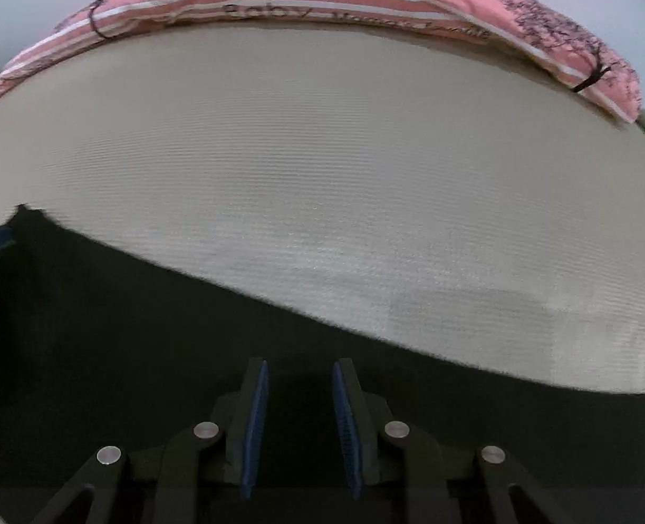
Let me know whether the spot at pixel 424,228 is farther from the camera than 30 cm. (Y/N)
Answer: N
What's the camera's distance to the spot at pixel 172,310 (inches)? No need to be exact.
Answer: About 5 in
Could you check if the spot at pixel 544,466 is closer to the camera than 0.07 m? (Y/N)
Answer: N
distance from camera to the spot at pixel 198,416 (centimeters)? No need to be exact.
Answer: About 11 cm
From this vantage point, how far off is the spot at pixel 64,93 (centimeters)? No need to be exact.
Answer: About 21 cm
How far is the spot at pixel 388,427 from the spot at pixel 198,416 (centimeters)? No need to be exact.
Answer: About 8 cm
